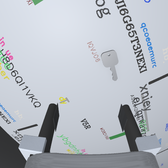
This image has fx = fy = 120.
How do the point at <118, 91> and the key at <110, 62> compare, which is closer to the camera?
key at <110, 62>

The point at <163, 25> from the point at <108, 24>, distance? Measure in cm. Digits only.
8.9

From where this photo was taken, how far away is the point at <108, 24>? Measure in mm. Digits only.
157

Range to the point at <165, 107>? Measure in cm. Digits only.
23.0

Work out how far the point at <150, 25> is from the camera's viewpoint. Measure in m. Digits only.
0.154

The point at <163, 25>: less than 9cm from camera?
No.

